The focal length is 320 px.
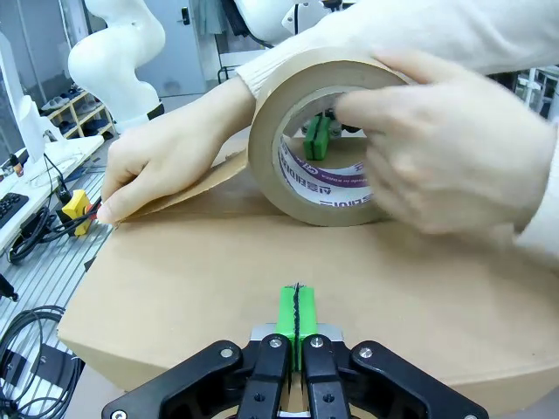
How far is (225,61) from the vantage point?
3766 millimetres

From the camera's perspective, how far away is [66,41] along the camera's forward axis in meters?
2.34

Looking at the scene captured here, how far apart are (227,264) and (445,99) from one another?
15.8 centimetres

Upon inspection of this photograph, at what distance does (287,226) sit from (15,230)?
767 mm

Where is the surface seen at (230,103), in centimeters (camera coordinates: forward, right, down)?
(21.8, -3.6, -8.1)

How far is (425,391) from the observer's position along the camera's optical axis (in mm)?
74

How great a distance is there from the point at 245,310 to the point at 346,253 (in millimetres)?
72

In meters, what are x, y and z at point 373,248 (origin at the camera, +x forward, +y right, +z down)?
(0.198, 0.059, 0.020)

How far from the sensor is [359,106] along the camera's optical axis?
0.16 metres

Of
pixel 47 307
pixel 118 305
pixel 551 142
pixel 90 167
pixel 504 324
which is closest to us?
pixel 551 142

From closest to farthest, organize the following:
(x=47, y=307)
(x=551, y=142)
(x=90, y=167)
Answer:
1. (x=551, y=142)
2. (x=47, y=307)
3. (x=90, y=167)

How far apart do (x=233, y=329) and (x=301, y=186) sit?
0.355 feet

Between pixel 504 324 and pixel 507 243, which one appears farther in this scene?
pixel 507 243

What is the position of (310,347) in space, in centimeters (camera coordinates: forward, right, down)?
(10.1, 1.0, 4.4)

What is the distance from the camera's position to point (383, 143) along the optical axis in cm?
16.0

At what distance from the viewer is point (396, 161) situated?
0.15m

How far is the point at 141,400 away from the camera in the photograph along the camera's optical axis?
7.3cm

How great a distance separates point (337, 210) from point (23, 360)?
578mm

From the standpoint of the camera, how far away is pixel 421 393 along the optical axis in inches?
2.90

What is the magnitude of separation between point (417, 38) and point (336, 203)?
14.3 centimetres

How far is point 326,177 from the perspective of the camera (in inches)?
9.59

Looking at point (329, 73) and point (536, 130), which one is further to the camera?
point (329, 73)

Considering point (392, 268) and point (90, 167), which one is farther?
point (90, 167)
